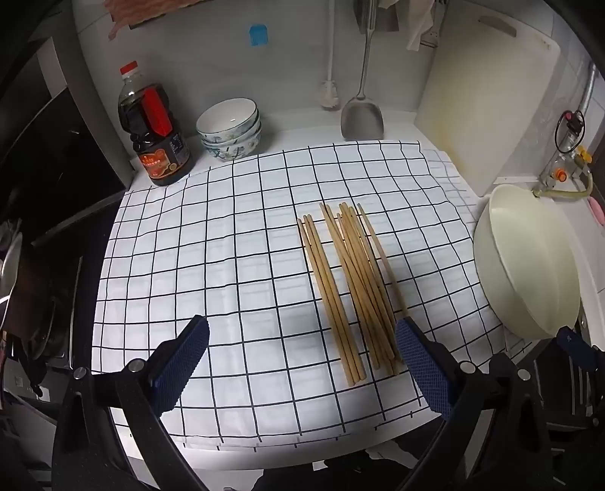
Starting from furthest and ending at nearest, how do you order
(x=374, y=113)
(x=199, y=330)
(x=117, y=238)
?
(x=374, y=113)
(x=117, y=238)
(x=199, y=330)

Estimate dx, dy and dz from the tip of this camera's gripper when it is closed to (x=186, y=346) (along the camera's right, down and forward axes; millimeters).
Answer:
(-47, 4, -50)

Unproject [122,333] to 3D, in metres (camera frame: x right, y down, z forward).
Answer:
(-0.261, 0.118, 0.248)

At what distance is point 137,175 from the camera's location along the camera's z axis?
0.43 meters

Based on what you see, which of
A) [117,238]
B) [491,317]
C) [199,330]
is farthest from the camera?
[117,238]

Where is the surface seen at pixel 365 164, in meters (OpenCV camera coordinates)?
(0.118, -0.162, 0.396)

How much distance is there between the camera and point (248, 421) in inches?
8.08

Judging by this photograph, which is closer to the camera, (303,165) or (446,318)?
(446,318)

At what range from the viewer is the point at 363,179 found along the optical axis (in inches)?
15.12

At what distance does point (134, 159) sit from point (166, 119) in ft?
0.64

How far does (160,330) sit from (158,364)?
0.25m

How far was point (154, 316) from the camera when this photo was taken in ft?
0.88

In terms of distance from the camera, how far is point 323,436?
0.20 metres

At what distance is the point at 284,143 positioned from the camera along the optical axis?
1.457 feet

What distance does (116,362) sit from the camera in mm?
225

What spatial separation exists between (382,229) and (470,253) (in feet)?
0.52

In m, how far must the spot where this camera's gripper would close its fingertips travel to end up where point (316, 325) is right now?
0.15

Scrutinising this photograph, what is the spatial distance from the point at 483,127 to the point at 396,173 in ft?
0.72

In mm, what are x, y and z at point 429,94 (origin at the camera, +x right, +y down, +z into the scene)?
(306, -379, 398)

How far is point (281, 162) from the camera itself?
1.264ft

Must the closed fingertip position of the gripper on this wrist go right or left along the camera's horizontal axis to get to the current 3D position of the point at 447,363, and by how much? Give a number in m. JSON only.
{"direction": "right", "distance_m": 0.054}

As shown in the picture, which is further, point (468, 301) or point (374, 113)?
point (374, 113)

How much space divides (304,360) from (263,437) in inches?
4.26

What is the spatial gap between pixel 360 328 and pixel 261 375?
0.425ft

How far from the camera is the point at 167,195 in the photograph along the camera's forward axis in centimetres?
37.5

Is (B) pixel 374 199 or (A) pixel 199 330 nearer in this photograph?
(A) pixel 199 330

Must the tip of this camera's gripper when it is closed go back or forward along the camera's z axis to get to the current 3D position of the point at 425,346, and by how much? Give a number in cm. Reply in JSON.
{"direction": "back", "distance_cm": 5.2}
